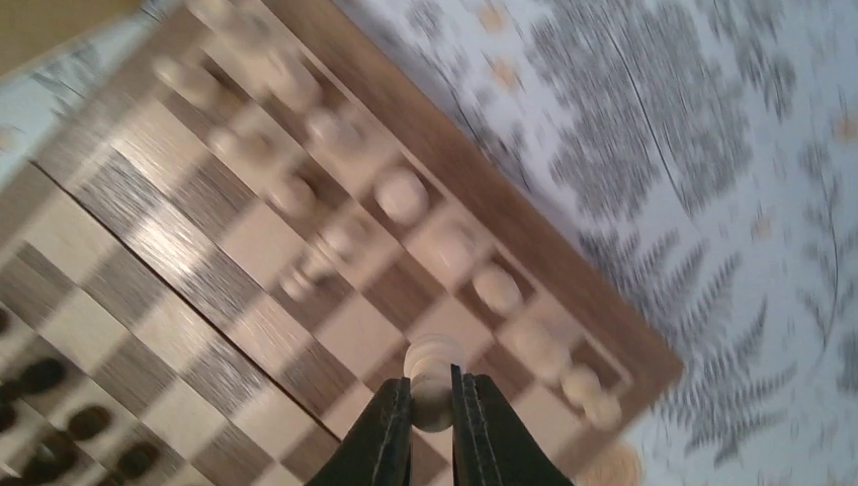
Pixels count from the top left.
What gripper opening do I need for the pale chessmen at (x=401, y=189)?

~2.5 cm

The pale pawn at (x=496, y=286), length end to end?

~2.5 cm

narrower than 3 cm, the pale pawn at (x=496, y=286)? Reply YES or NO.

YES

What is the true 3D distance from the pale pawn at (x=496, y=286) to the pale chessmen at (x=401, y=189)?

~6.1 cm

